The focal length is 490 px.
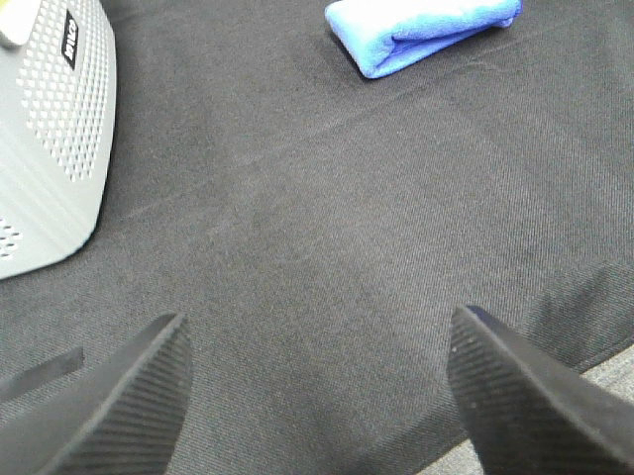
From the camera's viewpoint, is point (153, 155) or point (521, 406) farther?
point (153, 155)

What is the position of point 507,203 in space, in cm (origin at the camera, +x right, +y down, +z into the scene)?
(15.7, -1.0, 40.2)

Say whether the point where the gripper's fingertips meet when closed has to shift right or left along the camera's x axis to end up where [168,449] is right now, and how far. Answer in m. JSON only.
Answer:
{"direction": "left", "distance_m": 0.031}

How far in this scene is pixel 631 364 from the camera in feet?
1.07

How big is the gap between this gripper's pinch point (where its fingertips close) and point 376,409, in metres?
0.23

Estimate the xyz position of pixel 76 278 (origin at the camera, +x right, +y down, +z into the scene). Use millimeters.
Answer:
(-193, 51, 398)

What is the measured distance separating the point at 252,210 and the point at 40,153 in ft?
0.53

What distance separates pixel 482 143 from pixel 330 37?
211 mm

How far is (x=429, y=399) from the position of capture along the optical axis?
325 mm

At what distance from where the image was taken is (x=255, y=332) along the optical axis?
0.36m

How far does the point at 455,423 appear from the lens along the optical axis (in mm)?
317

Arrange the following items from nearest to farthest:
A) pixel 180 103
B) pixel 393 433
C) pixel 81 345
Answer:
pixel 393 433
pixel 81 345
pixel 180 103

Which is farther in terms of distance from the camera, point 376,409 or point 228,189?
point 228,189

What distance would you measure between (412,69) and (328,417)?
34.1 cm

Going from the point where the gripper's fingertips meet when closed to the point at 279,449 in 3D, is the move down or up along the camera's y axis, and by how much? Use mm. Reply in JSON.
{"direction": "down", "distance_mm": 119}

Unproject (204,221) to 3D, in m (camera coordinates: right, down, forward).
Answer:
(-0.095, 0.005, 0.418)

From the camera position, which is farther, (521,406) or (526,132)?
(526,132)

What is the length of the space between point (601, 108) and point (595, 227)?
130mm

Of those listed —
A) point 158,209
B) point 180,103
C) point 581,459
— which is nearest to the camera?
point 581,459

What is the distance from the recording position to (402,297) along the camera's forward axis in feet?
1.20

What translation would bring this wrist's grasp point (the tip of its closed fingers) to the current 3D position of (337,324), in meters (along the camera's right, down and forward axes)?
(0.016, 0.048, 0.238)

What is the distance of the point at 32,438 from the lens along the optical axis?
68 mm

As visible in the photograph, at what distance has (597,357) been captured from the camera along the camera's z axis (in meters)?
0.33

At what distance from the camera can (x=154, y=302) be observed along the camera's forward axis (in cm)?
38.0

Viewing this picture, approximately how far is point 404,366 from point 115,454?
283mm

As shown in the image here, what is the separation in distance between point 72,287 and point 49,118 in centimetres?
13.4

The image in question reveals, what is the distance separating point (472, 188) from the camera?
1.354ft
